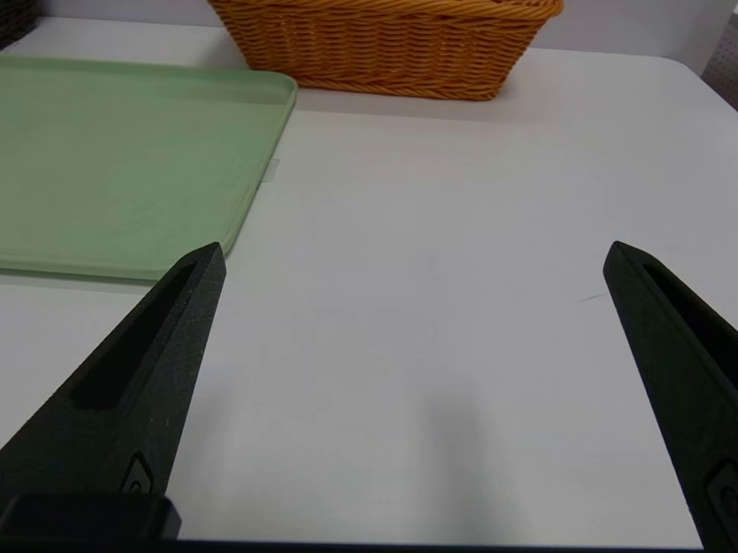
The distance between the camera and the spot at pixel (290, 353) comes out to 9.1 inches.
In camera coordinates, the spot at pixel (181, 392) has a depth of 3.5 inches.
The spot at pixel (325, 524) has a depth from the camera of 6.9 inches.
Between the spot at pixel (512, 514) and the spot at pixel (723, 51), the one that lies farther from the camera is the spot at pixel (723, 51).
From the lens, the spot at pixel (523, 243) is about 11.8 inches away.
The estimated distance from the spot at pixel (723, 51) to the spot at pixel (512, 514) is 37.6 inches.
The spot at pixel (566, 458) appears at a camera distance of 7.8 inches.
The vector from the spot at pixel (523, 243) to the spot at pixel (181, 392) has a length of 9.8 inches.
